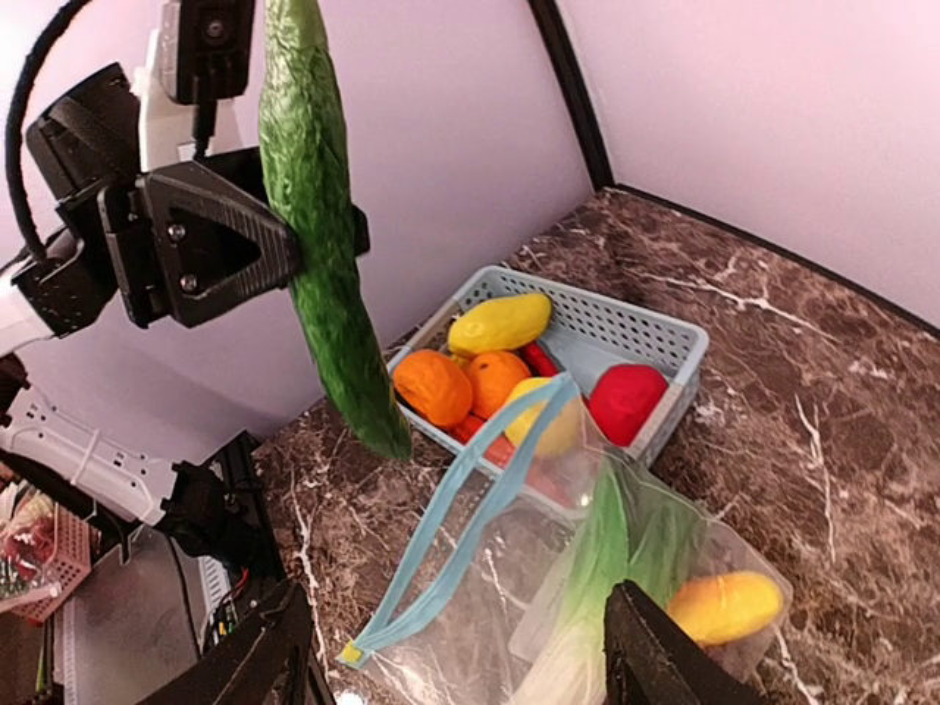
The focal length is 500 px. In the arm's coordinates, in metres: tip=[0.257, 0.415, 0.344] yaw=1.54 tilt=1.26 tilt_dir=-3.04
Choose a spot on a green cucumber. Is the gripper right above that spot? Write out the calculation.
Green cucumber: pixel (301, 125)
Where the gripper would land: (624, 704)
Gap right in the image ≈ -0.019 m
Gap up in the image ≈ 0.108 m
Image right, in the arm's axes = (cos(yaw), sin(yaw)) = (cos(1.54), sin(1.54)) = (0.031, 1.000)
Image up, in the arm's axes = (-sin(yaw), cos(yaw)) = (-1.000, 0.031)
Move = gap right × image right + gap up × image up = -0.019 × (0.031, 1.000) + 0.108 × (-1.000, 0.031) = (-0.109, -0.016) m
Target = tip + move = (0.257, 0.415) + (-0.109, -0.016) = (0.148, 0.399) m
Distance to move = √((-0.109)² + (-0.016)²) = 0.110 m
Lined up (within 0.02 m)? 0.110 ≥ 0.02, so no
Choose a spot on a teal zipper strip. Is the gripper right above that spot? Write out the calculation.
Teal zipper strip: pixel (379, 635)
Where the gripper would land: (624, 704)
Gap right in the image ≈ -0.114 m
Gap up in the image ≈ 0.039 m
Image right, in the arm's axes = (cos(yaw), sin(yaw)) = (cos(1.54), sin(1.54)) = (0.031, 1.000)
Image up, in the arm's axes = (-sin(yaw), cos(yaw)) = (-1.000, 0.031)
Move = gap right × image right + gap up × image up = -0.114 × (0.031, 1.000) + 0.039 × (-1.000, 0.031) = (-0.043, -0.113) m
Target = tip + move = (0.257, 0.415) + (-0.043, -0.113) = (0.214, 0.302) m
Distance to move = √((-0.043)² + (-0.113)²) = 0.121 m
Lined up (within 0.02 m)? 0.121 ≥ 0.02, so no
